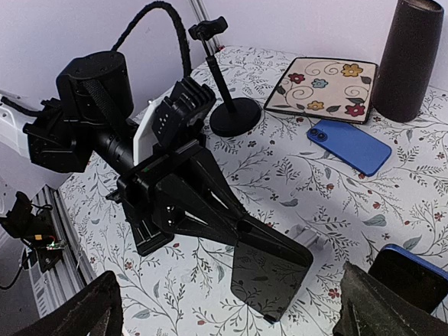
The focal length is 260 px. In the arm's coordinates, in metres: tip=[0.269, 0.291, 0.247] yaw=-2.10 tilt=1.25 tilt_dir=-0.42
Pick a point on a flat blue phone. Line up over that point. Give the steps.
Flat blue phone: pixel (347, 145)
Where the gripper would land: (294, 332)
Offset right in the image ≈ 0.136 m
Offset up in the image ≈ 0.263 m
Image right, in the arm's axes = (cos(yaw), sin(yaw)) = (cos(-2.10), sin(-2.10)) = (-0.505, -0.863)
Image up, in the arm's axes = (-sin(yaw), cos(yaw)) = (0.863, -0.505)
Move = offset right · image right + offset up · image up = 0.136 · (-0.505, -0.863) + 0.263 · (0.863, -0.505) = (0.158, -0.250) m
New position = tip + move = (0.269, 0.291) + (0.158, -0.250) = (0.427, 0.041) m
Length of the move = √(0.158² + (-0.250)²) = 0.296 m
Lined up before moving (within 0.02 m)? 0.296 ≥ 0.02, so no
